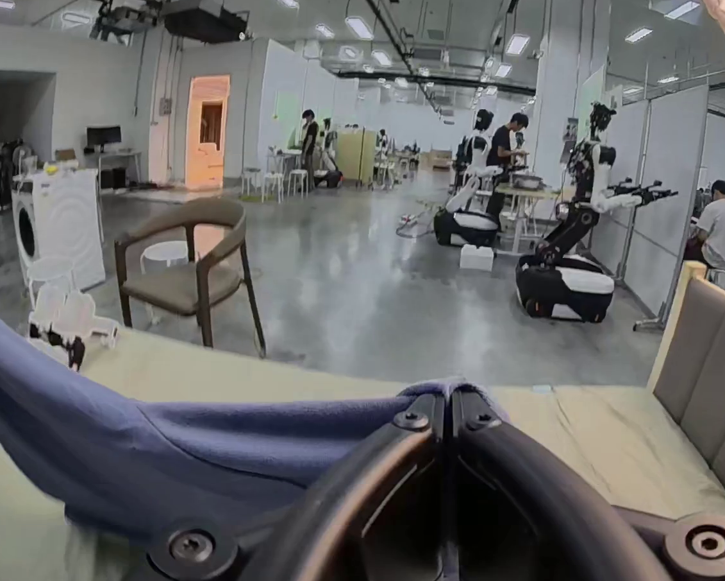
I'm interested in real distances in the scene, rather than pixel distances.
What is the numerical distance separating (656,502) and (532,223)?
4414mm

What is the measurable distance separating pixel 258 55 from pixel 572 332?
7.112 m

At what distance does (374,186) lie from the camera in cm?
735.3

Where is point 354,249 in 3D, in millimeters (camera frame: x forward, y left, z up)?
(3762, 91, 417)

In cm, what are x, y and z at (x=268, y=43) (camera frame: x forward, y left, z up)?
(587.6, 209.7, 453.7)

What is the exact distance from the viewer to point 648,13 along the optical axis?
12.313 feet

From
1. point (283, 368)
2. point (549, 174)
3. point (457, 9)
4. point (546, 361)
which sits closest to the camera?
point (283, 368)

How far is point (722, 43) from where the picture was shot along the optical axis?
3374mm

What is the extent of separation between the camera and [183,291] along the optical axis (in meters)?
1.476

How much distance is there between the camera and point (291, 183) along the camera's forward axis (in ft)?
21.564

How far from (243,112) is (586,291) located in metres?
6.812

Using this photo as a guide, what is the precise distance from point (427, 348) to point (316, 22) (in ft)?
24.880

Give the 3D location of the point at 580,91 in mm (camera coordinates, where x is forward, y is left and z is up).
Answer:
(4285, -3240, 3054)

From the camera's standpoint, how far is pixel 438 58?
6684mm

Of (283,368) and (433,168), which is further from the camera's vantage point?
(433,168)

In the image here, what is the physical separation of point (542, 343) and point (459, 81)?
6.494 m

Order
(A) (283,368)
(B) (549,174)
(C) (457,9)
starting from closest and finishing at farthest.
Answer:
(A) (283,368) < (B) (549,174) < (C) (457,9)

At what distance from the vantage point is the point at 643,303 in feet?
7.464

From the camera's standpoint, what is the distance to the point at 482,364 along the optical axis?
1.832 metres

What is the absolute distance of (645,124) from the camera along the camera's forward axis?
222.3cm

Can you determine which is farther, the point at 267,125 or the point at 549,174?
the point at 267,125

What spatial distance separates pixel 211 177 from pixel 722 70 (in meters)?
10.863

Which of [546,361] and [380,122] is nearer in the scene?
[546,361]
